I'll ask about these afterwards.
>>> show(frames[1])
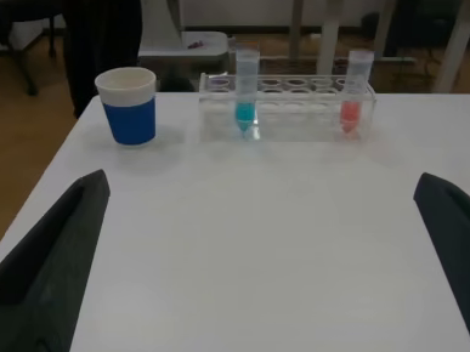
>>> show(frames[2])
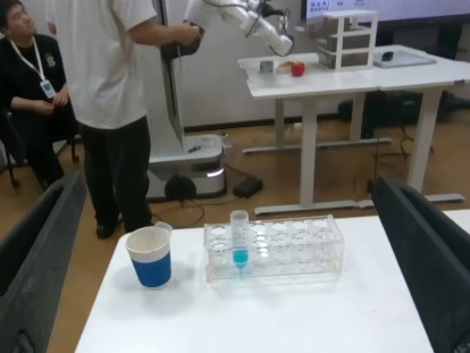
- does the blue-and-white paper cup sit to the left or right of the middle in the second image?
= left
